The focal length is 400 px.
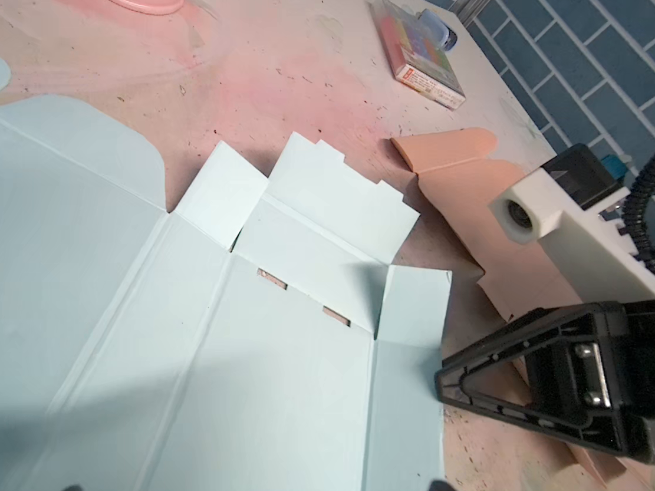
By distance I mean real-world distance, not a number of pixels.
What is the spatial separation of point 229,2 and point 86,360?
33.4 centimetres

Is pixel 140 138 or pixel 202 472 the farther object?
pixel 140 138

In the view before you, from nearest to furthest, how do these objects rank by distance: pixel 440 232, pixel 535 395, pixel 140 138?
pixel 140 138, pixel 535 395, pixel 440 232

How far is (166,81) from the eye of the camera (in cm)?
26.3

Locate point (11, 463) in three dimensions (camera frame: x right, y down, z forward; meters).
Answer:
(-0.111, 0.071, 0.117)

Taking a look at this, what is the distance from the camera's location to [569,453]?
0.319 meters

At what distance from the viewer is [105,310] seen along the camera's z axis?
16.2 cm

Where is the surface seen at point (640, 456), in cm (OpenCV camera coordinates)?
(13.7, 8.9, 20.3)

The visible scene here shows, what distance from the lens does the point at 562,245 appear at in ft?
0.812

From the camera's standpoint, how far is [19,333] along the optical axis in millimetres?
138

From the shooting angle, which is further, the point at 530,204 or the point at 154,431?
the point at 530,204

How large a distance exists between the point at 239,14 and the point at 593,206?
0.308 meters

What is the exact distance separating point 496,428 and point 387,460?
113 millimetres

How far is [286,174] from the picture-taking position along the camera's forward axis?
24.6cm

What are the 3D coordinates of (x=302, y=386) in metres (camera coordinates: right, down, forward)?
(-0.015, 0.070, 0.205)

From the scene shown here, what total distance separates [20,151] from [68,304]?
0.082 metres

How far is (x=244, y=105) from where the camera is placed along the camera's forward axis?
0.985ft

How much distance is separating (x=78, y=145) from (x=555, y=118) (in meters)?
0.776

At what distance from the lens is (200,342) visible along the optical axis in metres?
0.183

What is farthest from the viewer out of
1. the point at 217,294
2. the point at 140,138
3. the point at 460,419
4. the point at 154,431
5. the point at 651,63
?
the point at 651,63

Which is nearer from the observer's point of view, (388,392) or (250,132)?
(388,392)

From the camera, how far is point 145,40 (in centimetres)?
27.2

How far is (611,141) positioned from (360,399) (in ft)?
2.220
